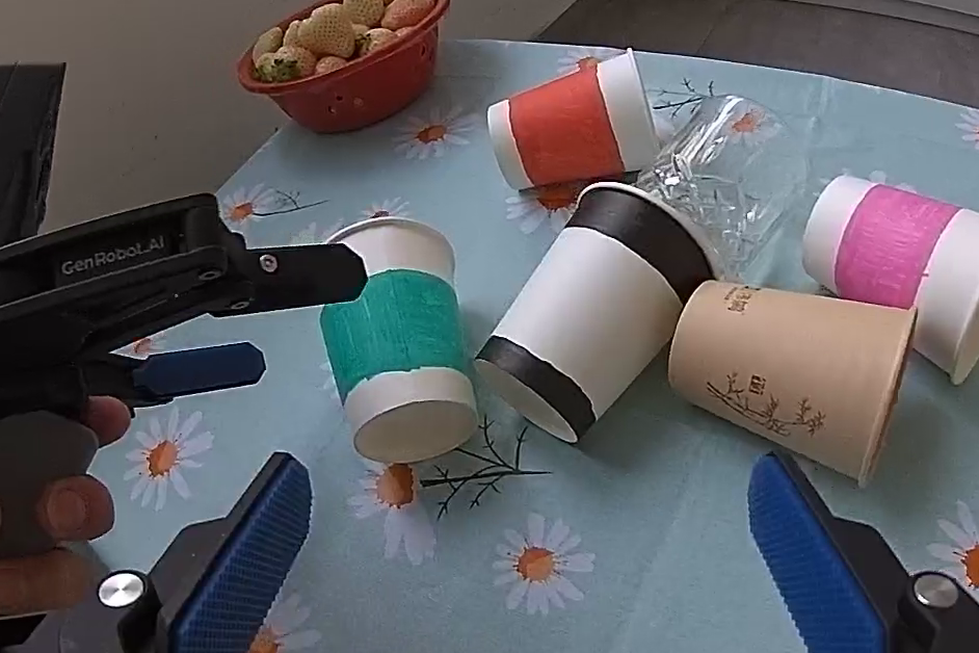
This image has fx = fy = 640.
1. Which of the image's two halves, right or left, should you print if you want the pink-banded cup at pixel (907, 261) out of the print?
left
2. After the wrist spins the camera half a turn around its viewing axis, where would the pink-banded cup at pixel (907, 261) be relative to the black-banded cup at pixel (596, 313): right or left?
left
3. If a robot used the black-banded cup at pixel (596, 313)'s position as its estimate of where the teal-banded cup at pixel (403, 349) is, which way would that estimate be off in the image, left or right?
right
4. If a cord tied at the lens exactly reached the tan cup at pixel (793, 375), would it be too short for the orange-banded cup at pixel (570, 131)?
yes
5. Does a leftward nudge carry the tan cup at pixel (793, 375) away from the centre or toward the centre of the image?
toward the centre
